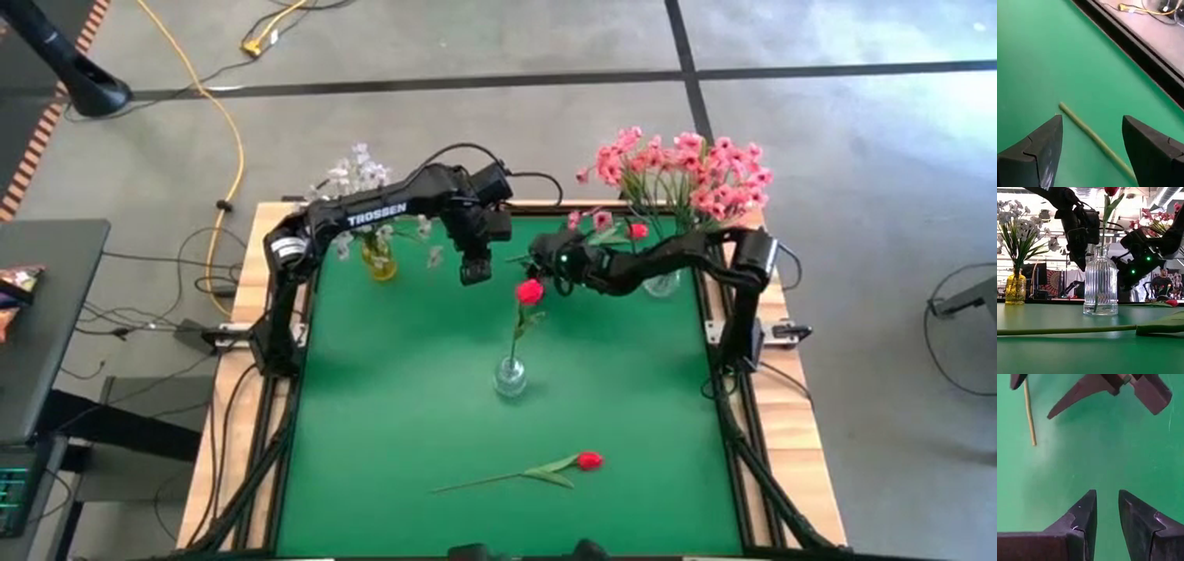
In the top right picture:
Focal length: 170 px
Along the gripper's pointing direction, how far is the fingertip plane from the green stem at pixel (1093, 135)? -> 2.9 cm
